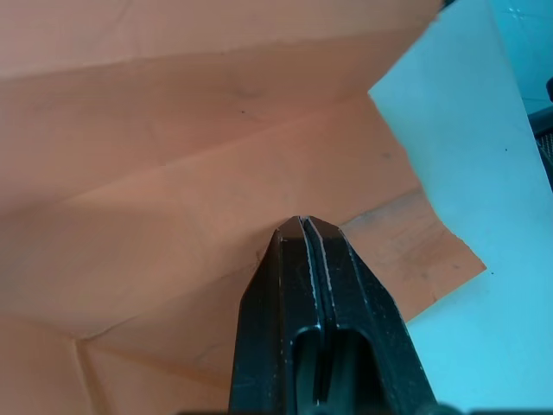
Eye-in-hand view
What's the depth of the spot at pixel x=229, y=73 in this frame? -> 8.3 centimeters
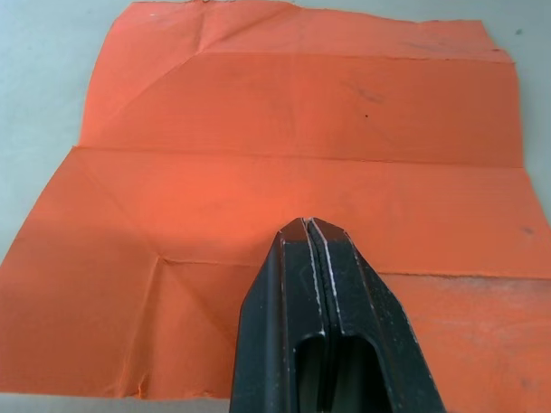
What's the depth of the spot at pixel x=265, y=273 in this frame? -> 7.2 centimeters
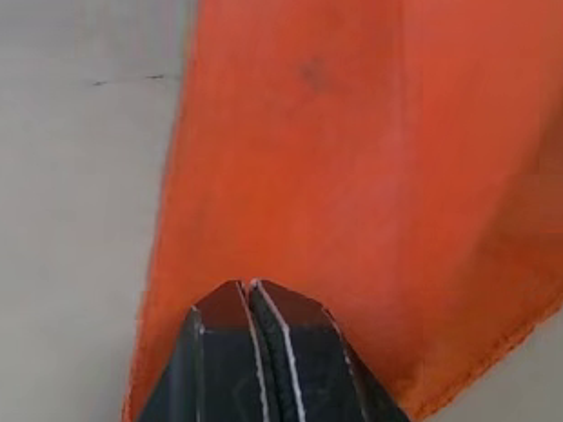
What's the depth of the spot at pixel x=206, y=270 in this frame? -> 10.5 centimeters
